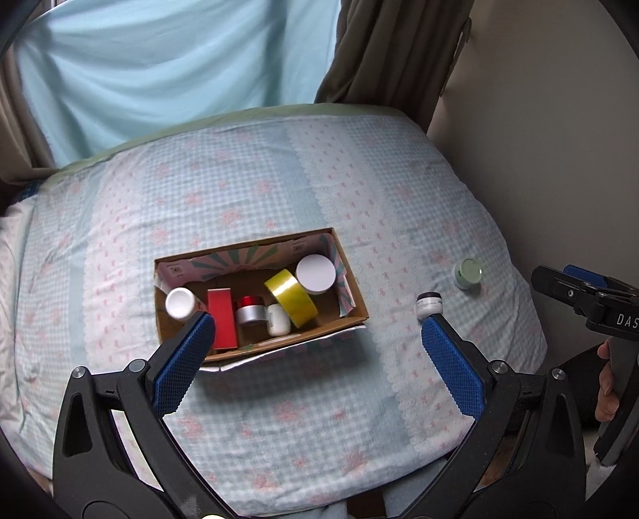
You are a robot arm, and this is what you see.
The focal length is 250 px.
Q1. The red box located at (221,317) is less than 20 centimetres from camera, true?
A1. No.

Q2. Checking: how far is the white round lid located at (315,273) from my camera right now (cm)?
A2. Roughly 42.3 centimetres.

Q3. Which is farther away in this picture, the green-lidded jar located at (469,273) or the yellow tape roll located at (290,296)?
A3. The green-lidded jar.

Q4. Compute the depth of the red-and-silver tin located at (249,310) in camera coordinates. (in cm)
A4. Roughly 38.0 centimetres.

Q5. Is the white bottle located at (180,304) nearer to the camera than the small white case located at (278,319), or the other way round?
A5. The white bottle.

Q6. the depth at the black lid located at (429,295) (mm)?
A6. Roughly 449 millimetres.

